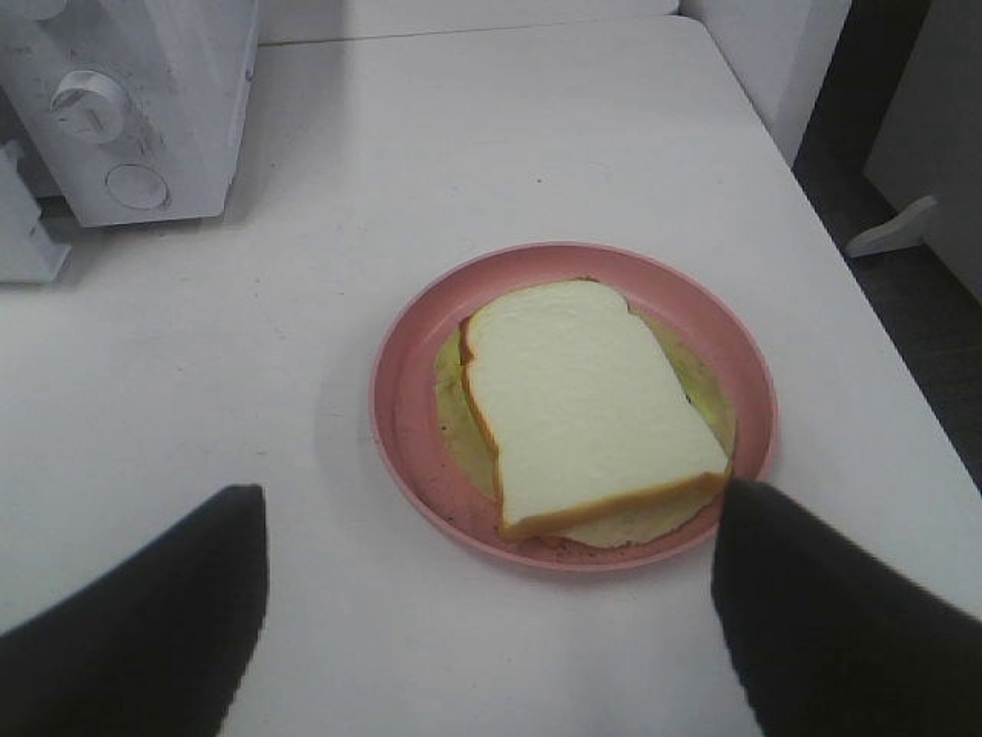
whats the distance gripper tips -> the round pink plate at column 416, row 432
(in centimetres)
29.3 centimetres

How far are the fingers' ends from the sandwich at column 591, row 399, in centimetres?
25.7 centimetres

